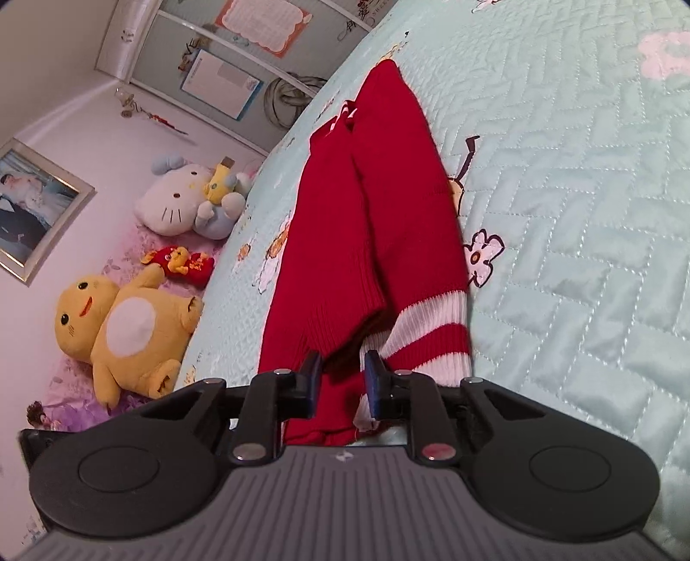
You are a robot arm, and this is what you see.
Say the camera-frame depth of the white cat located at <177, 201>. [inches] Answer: Around 54.2 inches.
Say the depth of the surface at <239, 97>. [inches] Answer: Around 86.2 inches.
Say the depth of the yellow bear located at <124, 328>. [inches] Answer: Around 36.2 inches.
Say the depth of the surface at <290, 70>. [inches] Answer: Around 80.2 inches.
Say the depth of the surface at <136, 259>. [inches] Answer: Around 52.8 inches.
